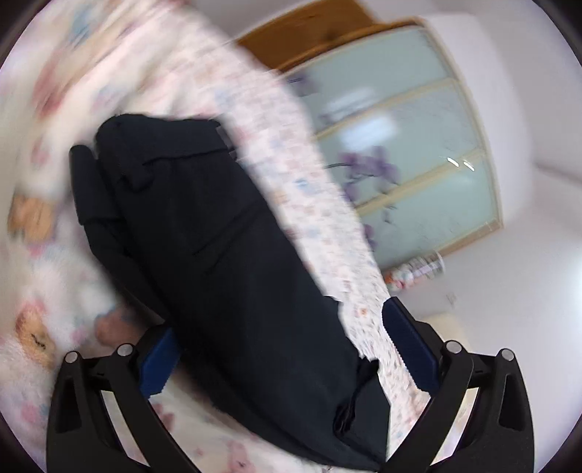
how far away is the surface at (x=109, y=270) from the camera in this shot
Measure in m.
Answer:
0.080 meters.
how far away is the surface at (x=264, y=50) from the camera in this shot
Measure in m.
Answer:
1.935 meters.
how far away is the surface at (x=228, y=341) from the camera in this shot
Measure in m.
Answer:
0.118 meters.
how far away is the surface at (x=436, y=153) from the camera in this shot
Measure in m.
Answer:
1.817 meters.
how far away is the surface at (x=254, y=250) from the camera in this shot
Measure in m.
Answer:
0.169 meters.
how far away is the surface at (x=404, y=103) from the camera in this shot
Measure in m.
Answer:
1.694 meters.
